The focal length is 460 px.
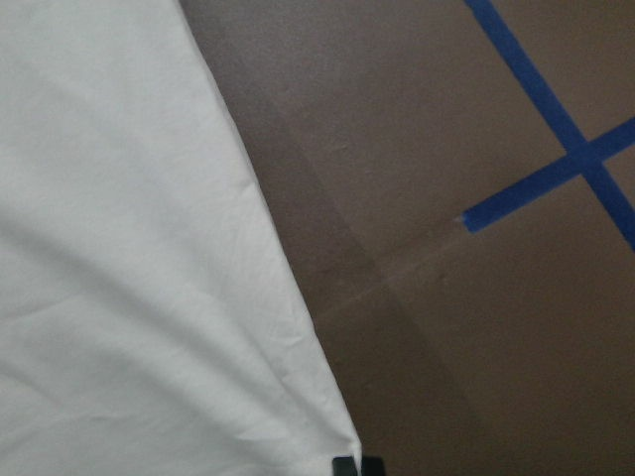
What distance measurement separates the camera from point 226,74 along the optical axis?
0.705ft

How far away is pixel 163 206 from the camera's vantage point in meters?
0.202

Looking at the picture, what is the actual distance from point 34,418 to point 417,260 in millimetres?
175

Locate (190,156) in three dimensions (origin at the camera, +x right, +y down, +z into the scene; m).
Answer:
(-0.057, -0.036, 0.205)

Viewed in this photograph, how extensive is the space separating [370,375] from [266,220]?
0.254 feet

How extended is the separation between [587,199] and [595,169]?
0.047ft

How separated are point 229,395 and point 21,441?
9.1cm

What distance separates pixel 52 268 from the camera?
202mm

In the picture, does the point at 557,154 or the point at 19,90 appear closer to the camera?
the point at 557,154

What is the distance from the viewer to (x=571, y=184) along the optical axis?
0.196m

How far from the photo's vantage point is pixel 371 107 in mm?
208

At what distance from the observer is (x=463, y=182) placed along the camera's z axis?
0.199 m

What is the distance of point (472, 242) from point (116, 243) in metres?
0.154

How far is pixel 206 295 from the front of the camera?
0.192 meters

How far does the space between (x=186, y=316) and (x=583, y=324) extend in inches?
6.42

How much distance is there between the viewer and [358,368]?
18.9 centimetres

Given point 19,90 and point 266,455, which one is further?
point 19,90

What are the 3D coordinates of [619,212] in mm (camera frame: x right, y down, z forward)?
(127, -10, 192)

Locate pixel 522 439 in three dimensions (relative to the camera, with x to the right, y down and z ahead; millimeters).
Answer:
(80, 80, 180)

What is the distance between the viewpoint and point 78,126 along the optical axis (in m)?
0.213
